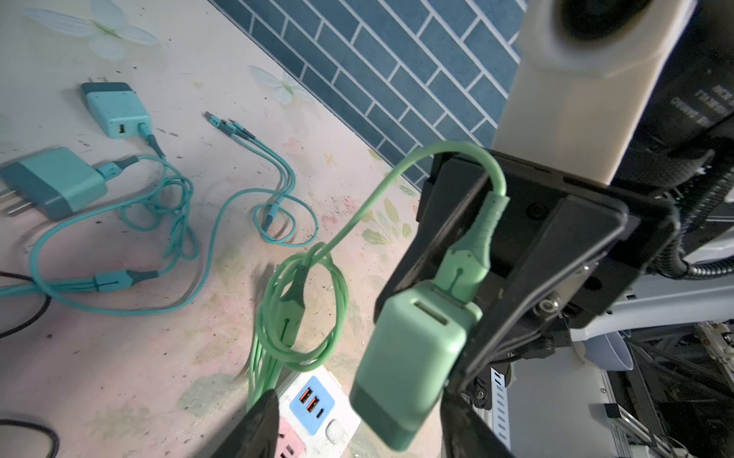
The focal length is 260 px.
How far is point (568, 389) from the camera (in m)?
0.568
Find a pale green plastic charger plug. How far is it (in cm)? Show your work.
Position in the image: (413, 357)
Edges: (371, 427), (499, 184)
Size in the image = sqrt((499 - 371)**2 + (427 - 184)**2) = 275 px
True size ~ 9.0 cm
Distance = focal length * true size / size in the image = 260 * 9.0 / 275 = 8.5 cm
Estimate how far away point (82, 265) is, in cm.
21.8
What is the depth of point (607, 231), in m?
0.089
